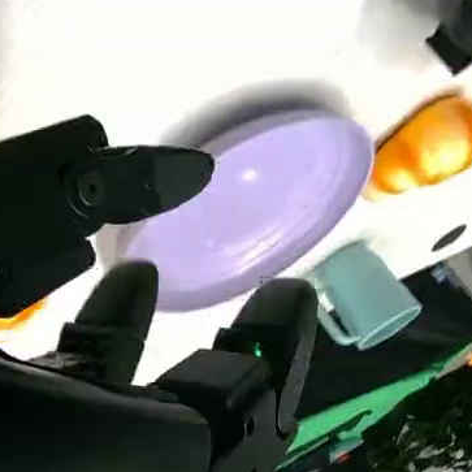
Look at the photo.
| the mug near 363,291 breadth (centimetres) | 9.2 |
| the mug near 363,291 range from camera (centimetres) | 53.2 |
